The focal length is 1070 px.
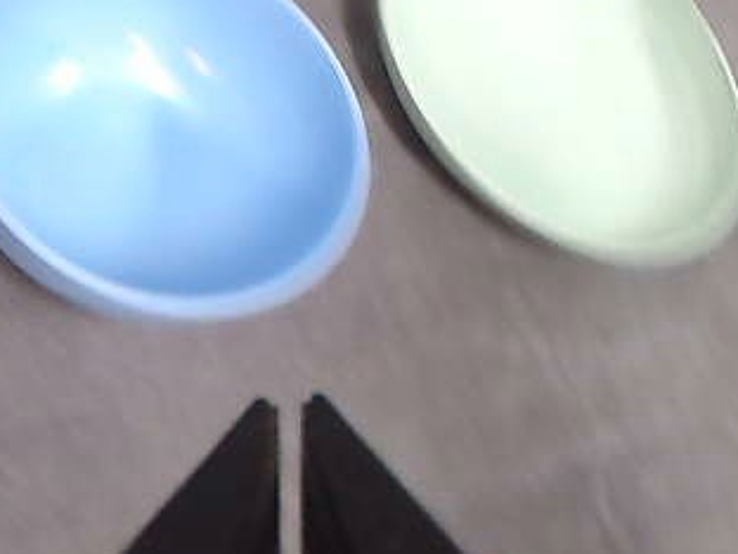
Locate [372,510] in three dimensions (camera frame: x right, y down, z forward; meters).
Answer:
(0.000, 0.020, 0.096)

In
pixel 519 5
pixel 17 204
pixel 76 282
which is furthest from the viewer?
pixel 519 5

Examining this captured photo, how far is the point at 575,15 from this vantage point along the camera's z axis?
0.53 metres

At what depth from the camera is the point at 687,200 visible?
49.9 centimetres

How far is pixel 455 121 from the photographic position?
1.497 ft

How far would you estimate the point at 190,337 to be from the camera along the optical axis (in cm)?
36.2

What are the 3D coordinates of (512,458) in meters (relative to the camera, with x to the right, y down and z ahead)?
(0.052, 0.066, 0.411)

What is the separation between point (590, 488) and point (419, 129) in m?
0.15

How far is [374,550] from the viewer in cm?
8.9

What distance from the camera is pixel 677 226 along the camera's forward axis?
0.48 meters

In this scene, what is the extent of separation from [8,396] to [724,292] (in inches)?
13.01

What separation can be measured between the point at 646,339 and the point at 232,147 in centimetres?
20.3

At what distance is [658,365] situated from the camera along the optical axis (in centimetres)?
46.9

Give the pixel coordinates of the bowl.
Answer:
[154, 121]

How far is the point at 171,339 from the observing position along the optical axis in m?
0.36

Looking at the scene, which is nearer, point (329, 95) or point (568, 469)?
point (329, 95)

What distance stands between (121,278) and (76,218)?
0.085ft
